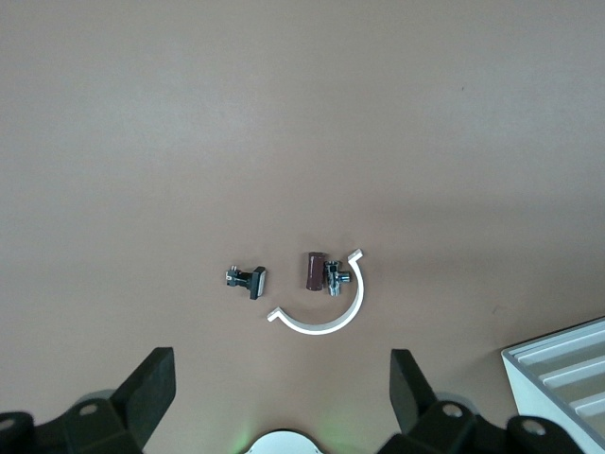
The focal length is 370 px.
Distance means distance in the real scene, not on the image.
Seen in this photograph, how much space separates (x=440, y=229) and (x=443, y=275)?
84 millimetres

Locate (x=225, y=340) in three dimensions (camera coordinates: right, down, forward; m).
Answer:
(-0.145, 0.200, 0.665)

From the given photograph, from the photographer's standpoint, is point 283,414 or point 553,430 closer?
point 553,430

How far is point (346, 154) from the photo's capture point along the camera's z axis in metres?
0.60

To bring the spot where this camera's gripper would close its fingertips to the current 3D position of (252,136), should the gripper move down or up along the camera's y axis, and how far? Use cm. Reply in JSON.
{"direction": "up", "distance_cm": 21.4}

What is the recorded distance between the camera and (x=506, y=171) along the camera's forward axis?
0.60m

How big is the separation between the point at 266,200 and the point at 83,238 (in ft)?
1.06

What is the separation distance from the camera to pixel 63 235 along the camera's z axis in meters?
0.62

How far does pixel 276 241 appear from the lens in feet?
2.06

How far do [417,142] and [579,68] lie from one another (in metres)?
0.27

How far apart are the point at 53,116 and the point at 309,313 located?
1.751 ft

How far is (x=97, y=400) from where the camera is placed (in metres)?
0.11

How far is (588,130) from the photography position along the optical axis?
23.13 inches

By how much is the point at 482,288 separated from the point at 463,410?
605 mm

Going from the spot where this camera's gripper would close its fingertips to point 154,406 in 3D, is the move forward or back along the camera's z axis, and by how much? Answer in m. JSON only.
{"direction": "back", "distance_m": 0.033}

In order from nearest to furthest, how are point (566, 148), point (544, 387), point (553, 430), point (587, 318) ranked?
1. point (553, 430)
2. point (544, 387)
3. point (566, 148)
4. point (587, 318)

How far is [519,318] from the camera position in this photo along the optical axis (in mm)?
656

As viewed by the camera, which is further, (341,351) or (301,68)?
(341,351)

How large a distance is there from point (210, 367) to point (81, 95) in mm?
511

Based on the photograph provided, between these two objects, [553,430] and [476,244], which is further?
[476,244]

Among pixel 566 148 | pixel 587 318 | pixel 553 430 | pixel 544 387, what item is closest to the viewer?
pixel 553 430

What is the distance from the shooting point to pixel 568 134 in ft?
1.93

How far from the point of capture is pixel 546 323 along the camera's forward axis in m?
0.66

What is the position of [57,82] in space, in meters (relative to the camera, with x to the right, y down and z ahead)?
(-0.392, -0.234, 0.574)

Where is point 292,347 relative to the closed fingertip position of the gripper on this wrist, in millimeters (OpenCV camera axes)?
(-13, 150, 503)

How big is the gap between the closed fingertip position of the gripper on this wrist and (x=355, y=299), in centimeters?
47.9

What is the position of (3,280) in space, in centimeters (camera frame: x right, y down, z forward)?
(-53.3, 8.7, 64.1)
